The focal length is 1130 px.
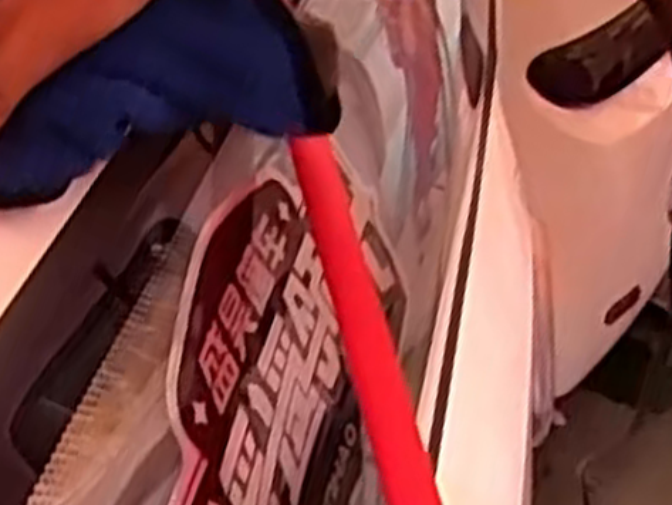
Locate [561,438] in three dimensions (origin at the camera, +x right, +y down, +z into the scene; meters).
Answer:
(0.455, 0.380, 2.390)

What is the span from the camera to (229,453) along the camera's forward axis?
32.8 centimetres

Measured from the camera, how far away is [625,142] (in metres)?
1.962

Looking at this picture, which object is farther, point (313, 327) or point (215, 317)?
point (313, 327)

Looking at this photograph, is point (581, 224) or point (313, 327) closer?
point (313, 327)

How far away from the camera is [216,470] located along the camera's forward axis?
31.5cm

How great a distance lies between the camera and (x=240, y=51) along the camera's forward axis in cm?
27.8

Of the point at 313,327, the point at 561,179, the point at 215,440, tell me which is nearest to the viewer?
the point at 215,440

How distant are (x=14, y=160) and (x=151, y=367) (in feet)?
0.244

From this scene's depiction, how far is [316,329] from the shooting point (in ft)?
1.313

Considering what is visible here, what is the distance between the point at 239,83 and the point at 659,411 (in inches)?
92.24

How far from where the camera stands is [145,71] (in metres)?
0.265

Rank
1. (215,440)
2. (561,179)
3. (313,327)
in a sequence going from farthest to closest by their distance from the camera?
(561,179) → (313,327) → (215,440)

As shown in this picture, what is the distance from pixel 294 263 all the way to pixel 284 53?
12.2cm

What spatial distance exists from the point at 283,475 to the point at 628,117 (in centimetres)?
167.3

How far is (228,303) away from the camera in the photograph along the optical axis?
13.66 inches

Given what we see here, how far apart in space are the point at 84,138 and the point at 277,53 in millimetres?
56

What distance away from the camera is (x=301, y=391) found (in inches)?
14.94

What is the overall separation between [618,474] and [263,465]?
2.114 metres

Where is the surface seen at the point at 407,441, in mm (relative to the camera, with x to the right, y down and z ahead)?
(21, 56, 344)

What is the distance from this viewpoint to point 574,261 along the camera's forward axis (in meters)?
2.074

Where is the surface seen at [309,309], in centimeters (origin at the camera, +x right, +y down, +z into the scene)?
(-1.0, 2.0, 39.9)

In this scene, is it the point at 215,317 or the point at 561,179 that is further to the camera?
the point at 561,179
